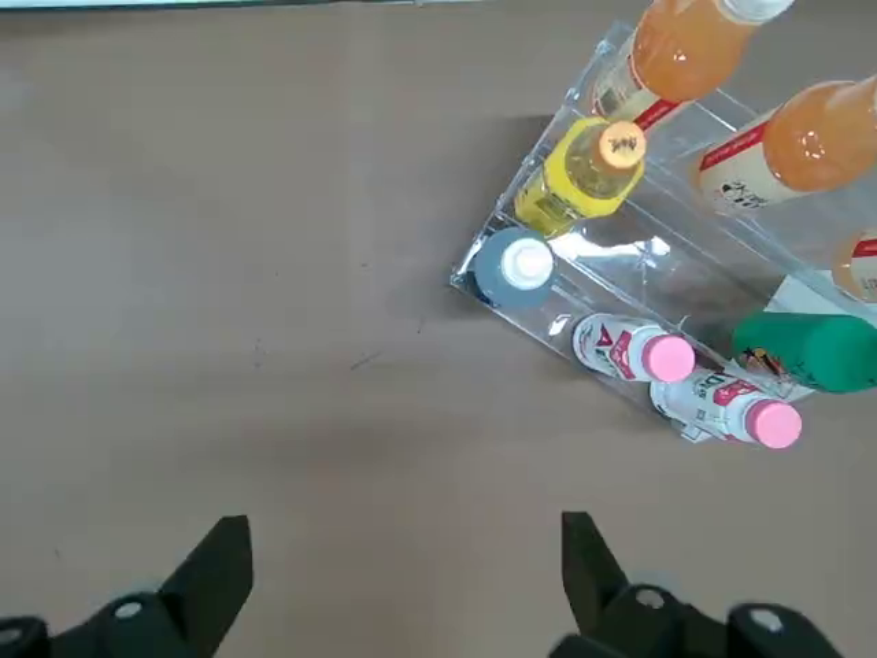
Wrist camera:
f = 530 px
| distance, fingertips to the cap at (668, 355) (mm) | 344 |
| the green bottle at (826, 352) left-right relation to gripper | right |
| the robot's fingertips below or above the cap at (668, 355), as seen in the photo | below |
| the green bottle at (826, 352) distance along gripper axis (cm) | 26.9 |
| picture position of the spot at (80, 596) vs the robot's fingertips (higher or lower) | lower |
